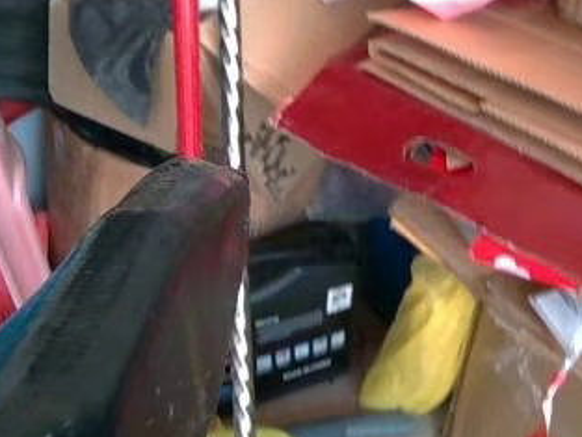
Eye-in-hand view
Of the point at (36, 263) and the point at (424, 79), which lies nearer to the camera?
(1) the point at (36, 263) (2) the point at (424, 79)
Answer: 2
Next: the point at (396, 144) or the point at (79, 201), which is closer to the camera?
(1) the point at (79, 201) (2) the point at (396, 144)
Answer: 2
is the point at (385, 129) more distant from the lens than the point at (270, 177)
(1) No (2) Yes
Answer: 1
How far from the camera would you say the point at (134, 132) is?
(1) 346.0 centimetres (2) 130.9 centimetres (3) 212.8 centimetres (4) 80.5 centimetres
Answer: 4
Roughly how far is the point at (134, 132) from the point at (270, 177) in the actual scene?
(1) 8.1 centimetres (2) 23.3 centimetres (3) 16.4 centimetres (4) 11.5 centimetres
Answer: 3
